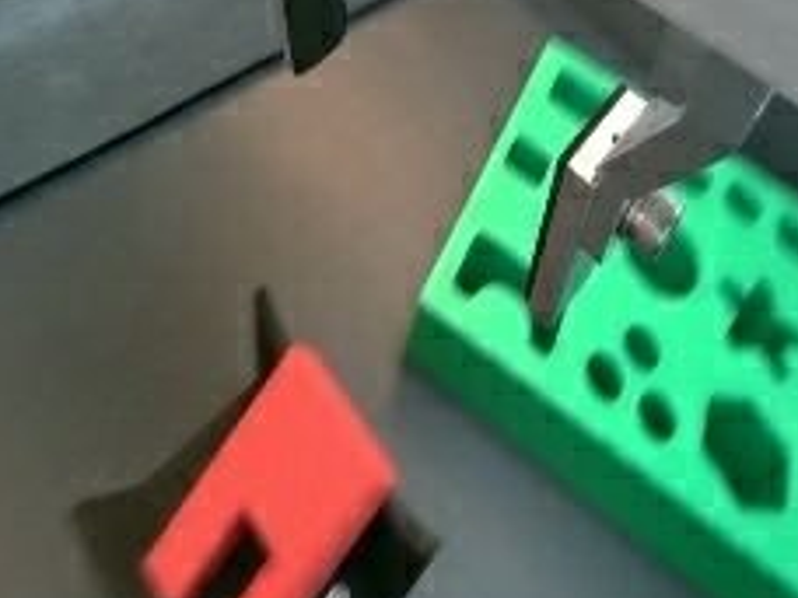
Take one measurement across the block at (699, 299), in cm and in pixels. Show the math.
True size ~ 24.4 cm
Edges: (575, 486), (777, 184)
Size in the image = sqrt((777 - 575)**2 + (486 - 184)**2) = 363 px
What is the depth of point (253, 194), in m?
0.375
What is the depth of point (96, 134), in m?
0.359
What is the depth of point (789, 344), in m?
0.348
